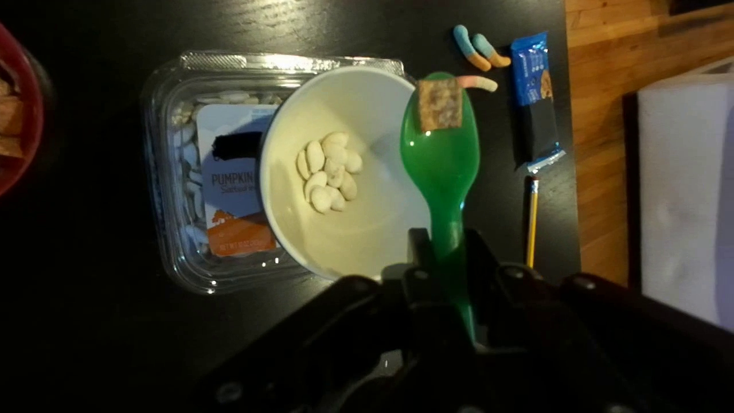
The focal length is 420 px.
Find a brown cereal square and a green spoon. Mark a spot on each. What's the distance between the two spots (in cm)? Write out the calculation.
Brown cereal square: pixel (440, 104), depth ≈ 16.1 cm
Green spoon: pixel (438, 158), depth ≈ 16.0 cm
Offset in the image plane ≈ 2.1 cm
Depth offset = 16.1 - 16.0 = 0.1 cm
Straight-line distance = √(offset in the image plane² + depth offset²) = √(2.1² + 0.1²) = 2.1 cm
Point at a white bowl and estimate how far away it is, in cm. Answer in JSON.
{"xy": [367, 241], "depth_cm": 26.8}
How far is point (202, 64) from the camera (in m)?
0.23
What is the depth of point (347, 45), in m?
0.35
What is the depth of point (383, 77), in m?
0.22
